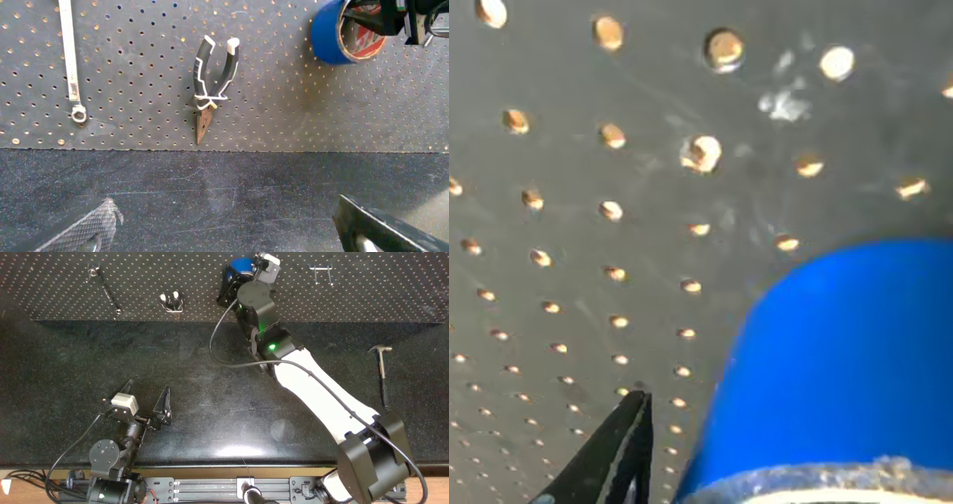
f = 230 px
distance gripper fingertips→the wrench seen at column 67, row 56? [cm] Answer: 28.2 cm.
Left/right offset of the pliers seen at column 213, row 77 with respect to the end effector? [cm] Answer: Left by 2.6 cm.
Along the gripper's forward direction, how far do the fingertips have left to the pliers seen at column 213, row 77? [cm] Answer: 25.6 cm.
